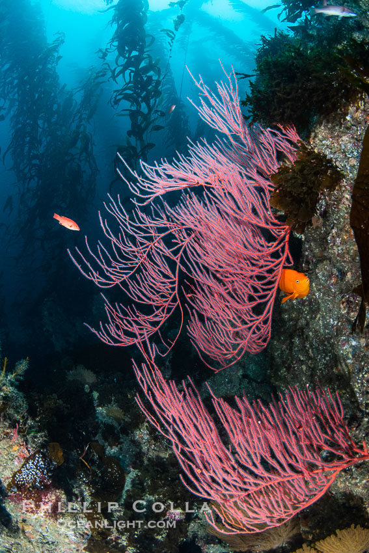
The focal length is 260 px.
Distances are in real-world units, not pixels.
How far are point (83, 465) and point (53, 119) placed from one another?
39.5 feet

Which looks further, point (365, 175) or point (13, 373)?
point (13, 373)

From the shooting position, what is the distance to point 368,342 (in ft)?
7.89

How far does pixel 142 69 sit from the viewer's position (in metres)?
7.25

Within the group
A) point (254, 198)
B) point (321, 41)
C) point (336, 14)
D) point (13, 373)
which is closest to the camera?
point (254, 198)

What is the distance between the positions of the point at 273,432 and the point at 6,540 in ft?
11.9

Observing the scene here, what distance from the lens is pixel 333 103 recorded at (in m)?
2.80

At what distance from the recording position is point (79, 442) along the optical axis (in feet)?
11.9

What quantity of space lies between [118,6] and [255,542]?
16092 mm

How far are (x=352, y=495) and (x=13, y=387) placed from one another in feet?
12.8

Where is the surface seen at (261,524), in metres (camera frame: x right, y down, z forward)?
(0.85, 2.72, 2.87)

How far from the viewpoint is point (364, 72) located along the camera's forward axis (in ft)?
7.17

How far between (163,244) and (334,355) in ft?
7.41

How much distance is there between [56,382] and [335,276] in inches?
184

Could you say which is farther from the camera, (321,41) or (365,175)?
(321,41)

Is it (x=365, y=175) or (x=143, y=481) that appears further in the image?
(x=143, y=481)

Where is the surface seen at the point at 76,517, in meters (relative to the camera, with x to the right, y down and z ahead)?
(-1.31, 2.93, 3.16)

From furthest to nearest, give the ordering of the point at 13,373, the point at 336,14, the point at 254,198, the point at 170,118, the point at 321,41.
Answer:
the point at 170,118 → the point at 321,41 → the point at 336,14 → the point at 13,373 → the point at 254,198

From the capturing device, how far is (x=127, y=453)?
382 centimetres

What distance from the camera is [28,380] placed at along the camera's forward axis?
3775mm

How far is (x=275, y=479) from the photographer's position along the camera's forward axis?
6.30ft

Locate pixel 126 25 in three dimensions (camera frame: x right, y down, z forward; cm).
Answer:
(-196, -849, 883)

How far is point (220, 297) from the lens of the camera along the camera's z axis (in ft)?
11.0
